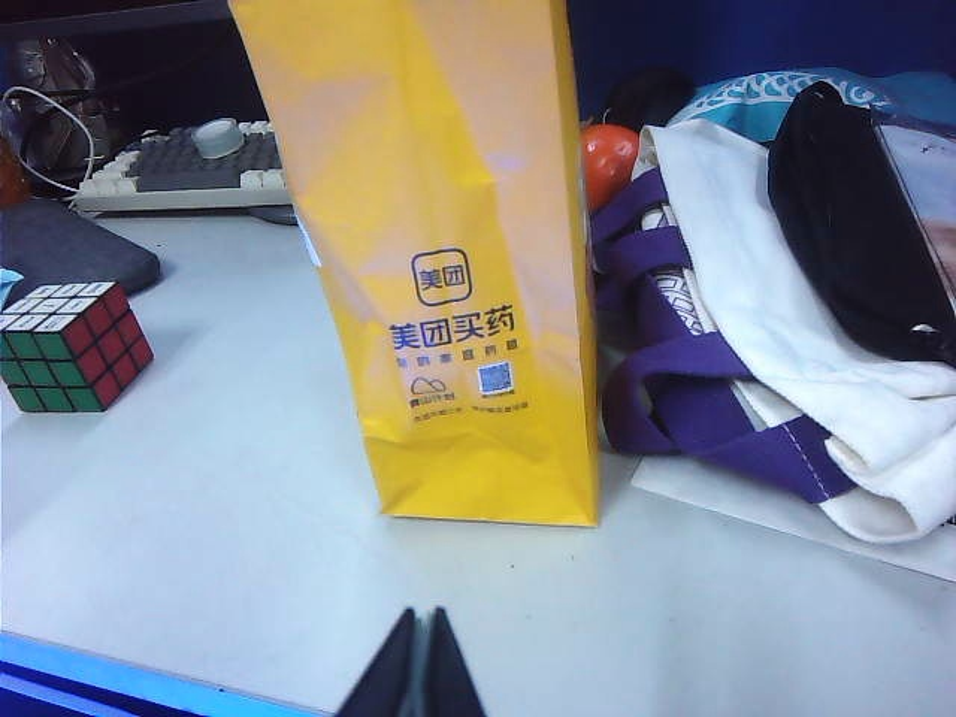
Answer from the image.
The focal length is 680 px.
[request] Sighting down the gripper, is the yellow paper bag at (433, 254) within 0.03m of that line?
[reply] Yes.
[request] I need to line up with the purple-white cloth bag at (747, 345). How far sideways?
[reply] Right: 0.116m.
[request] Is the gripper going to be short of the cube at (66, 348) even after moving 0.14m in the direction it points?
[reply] Yes.
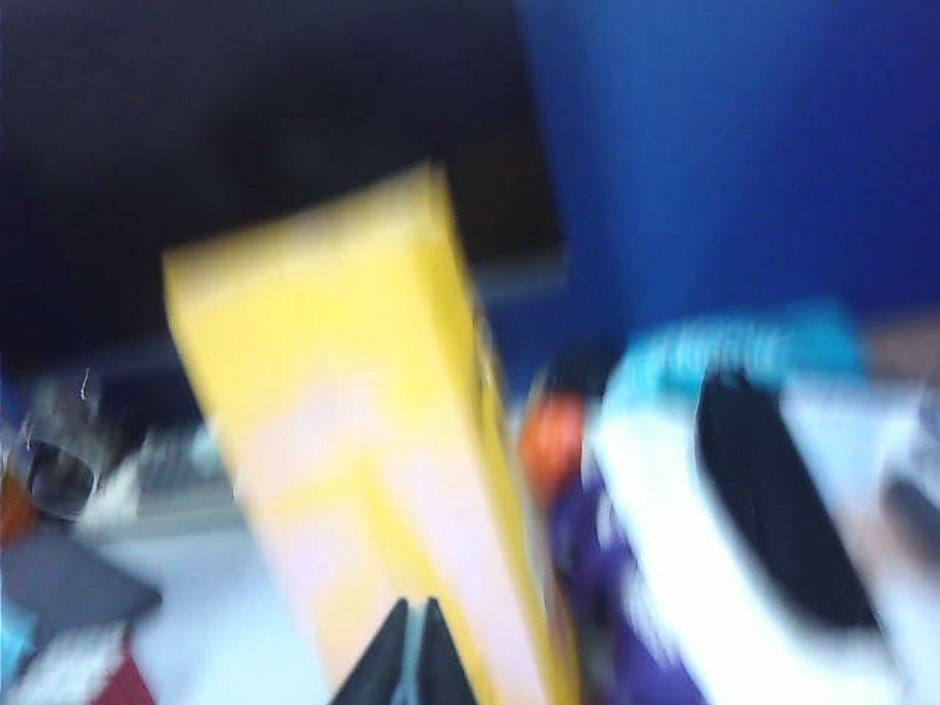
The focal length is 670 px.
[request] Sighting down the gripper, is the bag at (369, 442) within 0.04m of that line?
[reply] No.
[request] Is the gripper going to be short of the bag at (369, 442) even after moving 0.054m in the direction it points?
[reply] Yes.
